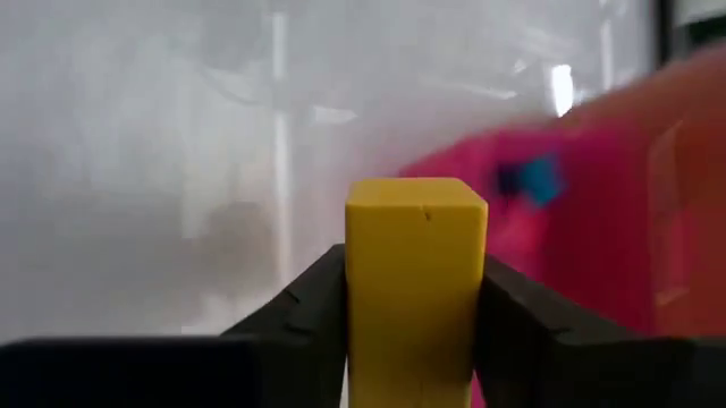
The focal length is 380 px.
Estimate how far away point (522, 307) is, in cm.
7.0
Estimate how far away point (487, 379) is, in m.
0.09
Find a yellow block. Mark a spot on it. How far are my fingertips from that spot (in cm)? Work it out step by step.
Where the fingertips would meet: at (400, 271), depth ≈ 10.9 cm
Yellow block: at (416, 272), depth ≈ 8.2 cm
Forward = object depth - fingertip depth = 8.2 - 10.9 = -2.7 cm
Right of the fingertips ≈ 0.1 cm
Down from the fingertips ≈ -0.4 cm
Straight-line distance = √(forward² + right² + down²) = √((-2.7)² + 0.1² + (-0.4)²) = 2.7 cm
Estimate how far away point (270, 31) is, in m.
0.19
